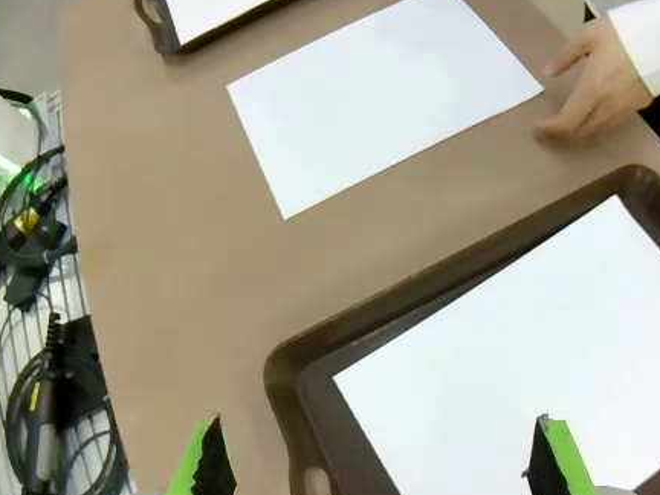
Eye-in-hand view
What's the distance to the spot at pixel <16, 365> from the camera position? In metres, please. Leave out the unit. 0.726
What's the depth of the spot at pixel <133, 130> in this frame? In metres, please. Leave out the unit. 0.644
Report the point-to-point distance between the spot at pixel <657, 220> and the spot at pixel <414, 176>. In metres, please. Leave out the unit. 0.231
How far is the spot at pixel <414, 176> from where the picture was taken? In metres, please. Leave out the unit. 0.518
